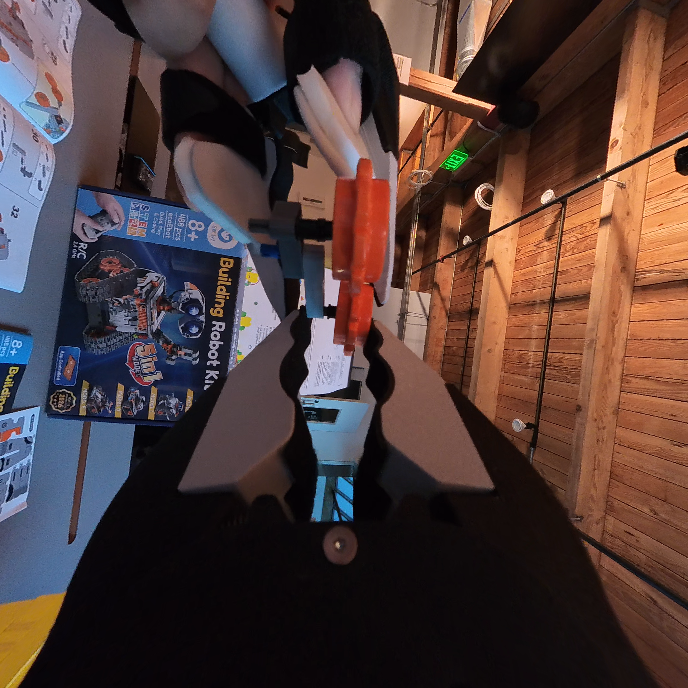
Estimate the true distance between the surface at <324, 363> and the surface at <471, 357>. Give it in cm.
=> about 367.5 cm
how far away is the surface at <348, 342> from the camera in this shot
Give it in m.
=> about 0.124 m
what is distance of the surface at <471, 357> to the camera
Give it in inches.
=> about 153.1 in
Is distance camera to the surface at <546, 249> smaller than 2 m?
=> nope
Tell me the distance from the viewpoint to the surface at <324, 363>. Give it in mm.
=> about 662 mm
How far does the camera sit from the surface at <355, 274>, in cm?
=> about 9.8 cm
